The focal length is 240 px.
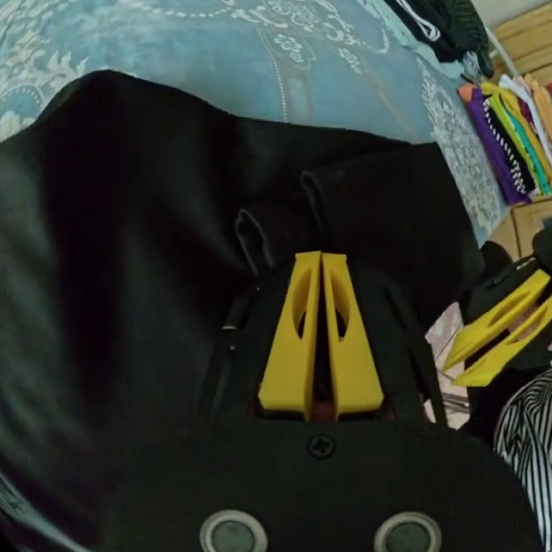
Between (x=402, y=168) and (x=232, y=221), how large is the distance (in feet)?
0.84

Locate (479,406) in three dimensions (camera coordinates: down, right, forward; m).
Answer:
(0.327, 0.468, 0.390)

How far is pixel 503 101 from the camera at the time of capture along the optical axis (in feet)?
1.46

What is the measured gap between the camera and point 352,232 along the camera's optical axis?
24.4 cm

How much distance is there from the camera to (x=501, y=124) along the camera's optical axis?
498 mm

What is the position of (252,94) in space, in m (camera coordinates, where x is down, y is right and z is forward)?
(-0.214, -0.037, 0.240)

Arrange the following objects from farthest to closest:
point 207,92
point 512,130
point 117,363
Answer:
point 512,130, point 207,92, point 117,363

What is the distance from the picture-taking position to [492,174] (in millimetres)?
598

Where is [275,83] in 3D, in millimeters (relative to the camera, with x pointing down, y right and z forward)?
(-246, -11, 254)

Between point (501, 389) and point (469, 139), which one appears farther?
point (469, 139)

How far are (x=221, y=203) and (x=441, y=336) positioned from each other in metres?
1.81

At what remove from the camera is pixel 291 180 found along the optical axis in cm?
23.3

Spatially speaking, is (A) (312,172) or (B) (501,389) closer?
(A) (312,172)

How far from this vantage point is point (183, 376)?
0.17m

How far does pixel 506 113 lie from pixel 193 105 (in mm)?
1014

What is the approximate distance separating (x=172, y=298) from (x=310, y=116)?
27.1 centimetres

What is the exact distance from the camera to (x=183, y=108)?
0.17 meters

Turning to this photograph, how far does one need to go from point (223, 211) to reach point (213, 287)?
0.205ft

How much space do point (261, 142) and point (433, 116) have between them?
0.52m

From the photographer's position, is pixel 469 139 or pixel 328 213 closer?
pixel 328 213

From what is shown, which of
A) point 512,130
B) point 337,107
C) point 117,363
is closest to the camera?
point 117,363

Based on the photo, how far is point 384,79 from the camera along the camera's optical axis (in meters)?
0.36

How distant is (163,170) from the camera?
170 millimetres
